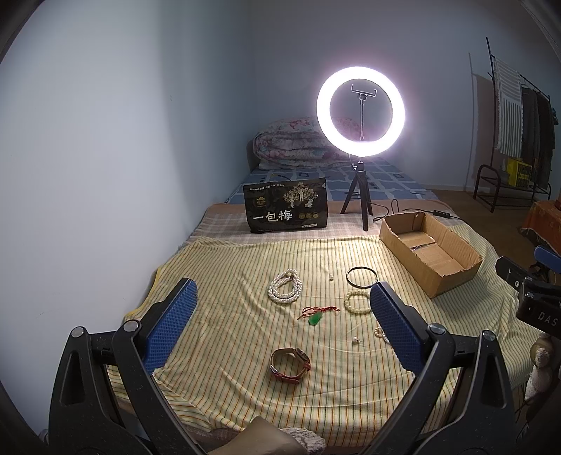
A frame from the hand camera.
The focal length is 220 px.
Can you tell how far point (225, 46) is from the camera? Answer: 836 mm
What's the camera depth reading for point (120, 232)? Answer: 362 mm
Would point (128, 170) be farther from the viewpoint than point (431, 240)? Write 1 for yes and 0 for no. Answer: 0
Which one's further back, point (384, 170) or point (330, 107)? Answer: point (384, 170)
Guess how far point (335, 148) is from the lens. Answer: 1294 mm
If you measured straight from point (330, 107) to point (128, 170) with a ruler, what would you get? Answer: 524 mm
